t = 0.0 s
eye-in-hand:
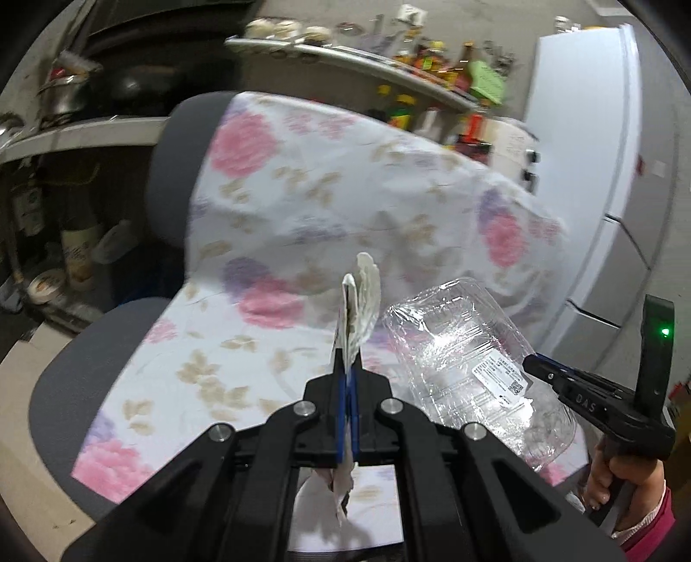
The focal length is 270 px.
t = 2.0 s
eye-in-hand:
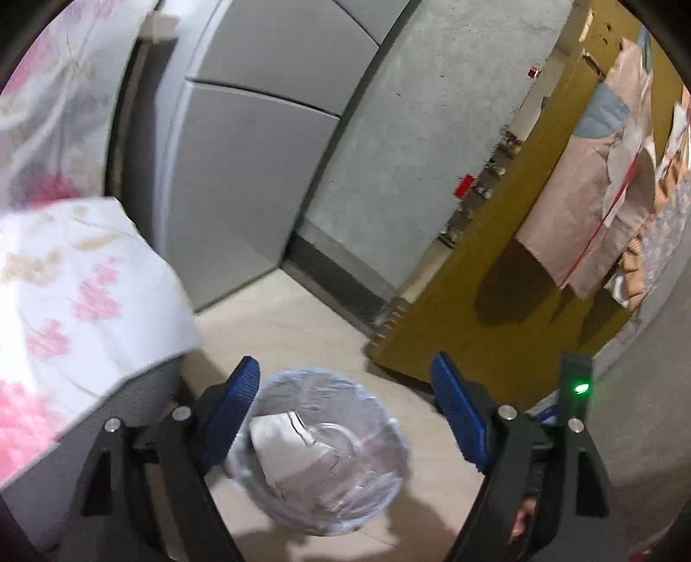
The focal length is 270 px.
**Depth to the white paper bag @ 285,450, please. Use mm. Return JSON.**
{"estimate_mm": 400}

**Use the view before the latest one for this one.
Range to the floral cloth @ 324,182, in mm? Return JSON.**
{"estimate_mm": 364}

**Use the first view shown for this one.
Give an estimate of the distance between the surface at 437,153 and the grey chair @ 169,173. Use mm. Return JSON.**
{"estimate_mm": 447}

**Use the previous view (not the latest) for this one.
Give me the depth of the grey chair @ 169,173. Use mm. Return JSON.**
{"estimate_mm": 322}

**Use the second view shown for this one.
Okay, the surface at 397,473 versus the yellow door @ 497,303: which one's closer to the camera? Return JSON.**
{"estimate": "surface at 397,473"}

